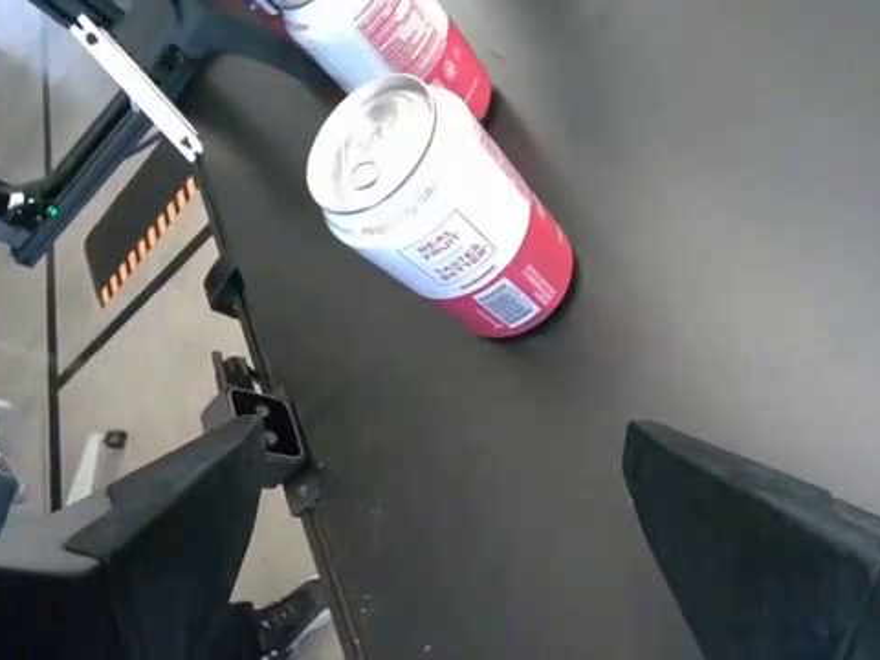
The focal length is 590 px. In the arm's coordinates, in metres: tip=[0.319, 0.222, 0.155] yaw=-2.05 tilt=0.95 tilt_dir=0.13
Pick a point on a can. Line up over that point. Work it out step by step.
Can: pixel (422, 195)
Going straight down, the gripper lands at: (678, 500)
Gap right in the picture: about -0.036 m
Gap up in the picture: about 0.092 m
Picture right, in the arm's axes = (cos(yaw), sin(yaw)) = (cos(-2.05), sin(-2.05)) = (-0.461, -0.887)
Picture up, in the arm's axes = (-sin(yaw), cos(yaw)) = (0.887, -0.461)
Move = gap right * picture right + gap up * picture up = -0.036 * (-0.461, -0.887) + 0.092 * (0.887, -0.461) = (0.098, -0.010) m
Goal = tip + move = (0.319, 0.222) + (0.098, -0.010) = (0.417, 0.212) m
Distance to move = sqrt(0.098^2 + (-0.010)^2) = 0.099 m
Already lined up (within 0.02 m)? 0.099 >= 0.02, so no
